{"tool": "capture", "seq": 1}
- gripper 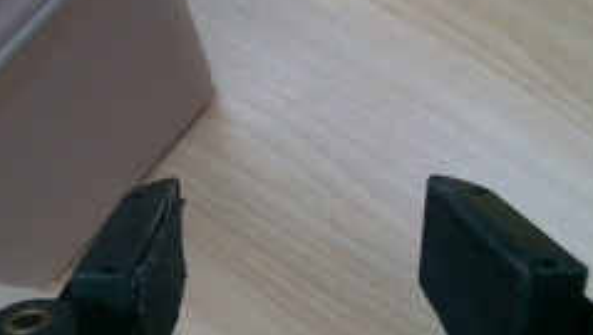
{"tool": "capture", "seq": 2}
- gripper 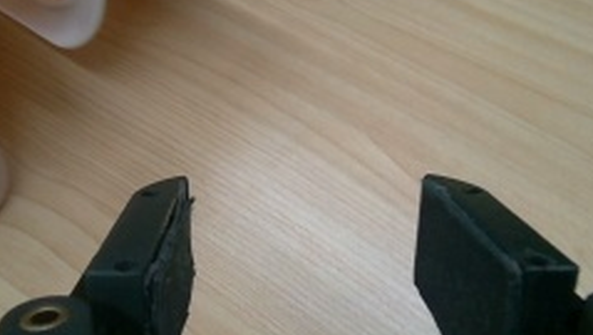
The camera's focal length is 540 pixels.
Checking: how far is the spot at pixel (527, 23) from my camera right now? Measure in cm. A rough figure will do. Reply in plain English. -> Close to 28 cm.
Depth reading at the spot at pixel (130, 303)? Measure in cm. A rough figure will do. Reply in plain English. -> That's 7 cm.
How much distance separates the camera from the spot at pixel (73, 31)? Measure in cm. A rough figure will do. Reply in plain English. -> It's 22 cm away.
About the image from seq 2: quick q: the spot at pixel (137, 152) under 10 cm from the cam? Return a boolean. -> false
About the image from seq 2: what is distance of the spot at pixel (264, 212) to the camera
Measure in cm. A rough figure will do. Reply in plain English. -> 22 cm, roughly.
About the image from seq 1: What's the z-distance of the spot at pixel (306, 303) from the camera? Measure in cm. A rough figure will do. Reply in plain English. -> Depth: 25 cm.
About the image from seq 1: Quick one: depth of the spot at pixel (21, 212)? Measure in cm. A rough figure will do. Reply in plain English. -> 20 cm or so.
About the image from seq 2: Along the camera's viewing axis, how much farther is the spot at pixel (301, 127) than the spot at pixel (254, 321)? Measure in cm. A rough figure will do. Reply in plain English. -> The spot at pixel (301, 127) is farther by 5 cm.
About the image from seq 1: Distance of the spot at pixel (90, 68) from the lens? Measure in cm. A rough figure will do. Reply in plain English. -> That's 19 cm.
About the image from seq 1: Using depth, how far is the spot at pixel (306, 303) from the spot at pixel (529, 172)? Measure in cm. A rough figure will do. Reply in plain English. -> Approximately 12 cm.
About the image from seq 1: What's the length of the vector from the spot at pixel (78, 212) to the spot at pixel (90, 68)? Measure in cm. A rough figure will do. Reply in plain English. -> It's about 8 cm.
